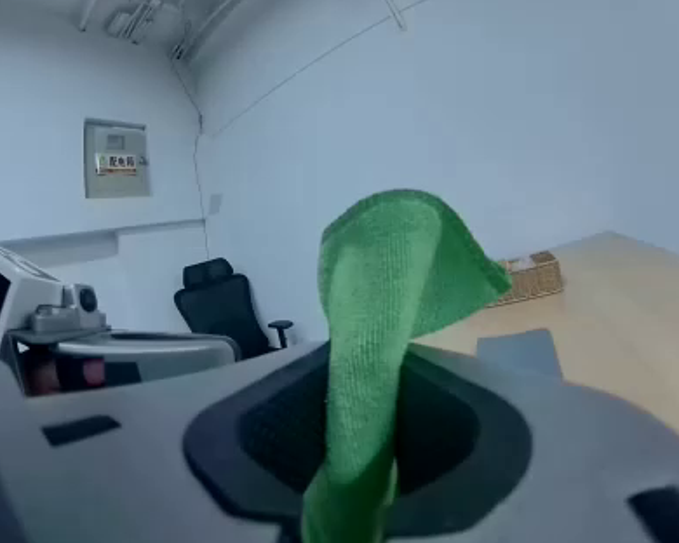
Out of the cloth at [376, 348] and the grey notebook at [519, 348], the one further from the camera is the grey notebook.
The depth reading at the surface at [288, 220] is 1.67 m.
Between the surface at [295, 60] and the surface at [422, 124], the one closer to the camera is the surface at [422, 124].
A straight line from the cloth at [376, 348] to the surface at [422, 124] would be 1.29 m long.
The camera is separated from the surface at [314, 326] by 1.77 m.
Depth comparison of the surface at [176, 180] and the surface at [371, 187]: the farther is the surface at [176, 180].
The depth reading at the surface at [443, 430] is 0.07 m.
